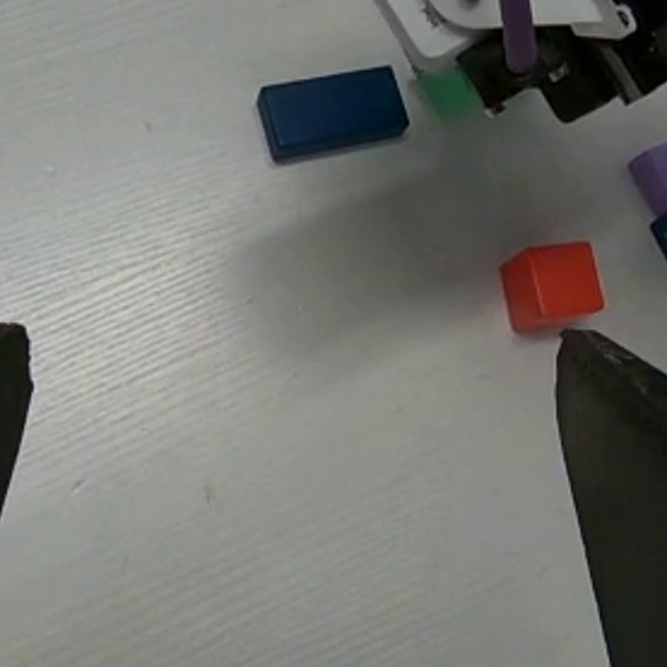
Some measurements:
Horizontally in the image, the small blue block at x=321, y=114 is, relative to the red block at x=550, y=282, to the left.
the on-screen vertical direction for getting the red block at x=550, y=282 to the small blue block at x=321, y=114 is up
